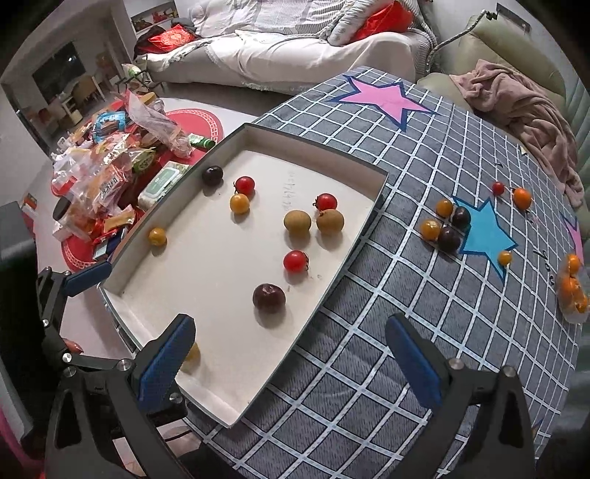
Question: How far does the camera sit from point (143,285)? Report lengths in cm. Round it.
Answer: 22 centimeters.

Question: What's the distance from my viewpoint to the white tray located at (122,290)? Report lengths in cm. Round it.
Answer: 22 centimeters.

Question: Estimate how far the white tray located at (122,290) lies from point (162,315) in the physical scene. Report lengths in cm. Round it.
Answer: 7 centimeters.

